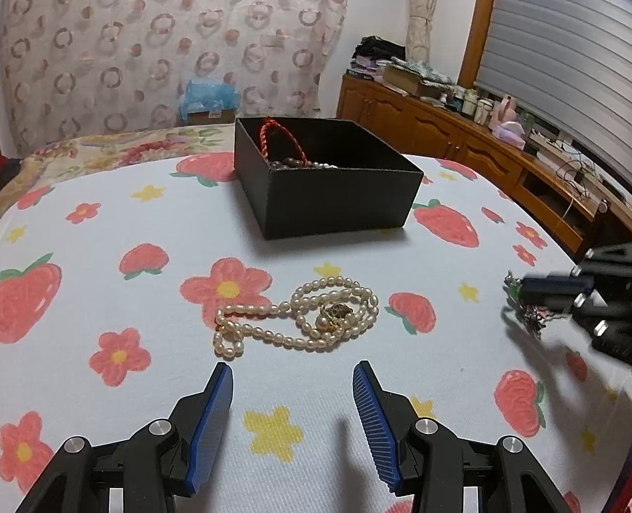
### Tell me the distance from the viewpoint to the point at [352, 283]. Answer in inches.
roughly 8 in

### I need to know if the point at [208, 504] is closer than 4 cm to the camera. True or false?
false

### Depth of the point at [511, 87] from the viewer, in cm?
roughly 134 cm

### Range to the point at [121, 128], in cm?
roughly 156 cm

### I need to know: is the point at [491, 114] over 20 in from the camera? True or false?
true

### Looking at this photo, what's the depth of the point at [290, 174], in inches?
roughly 7 in

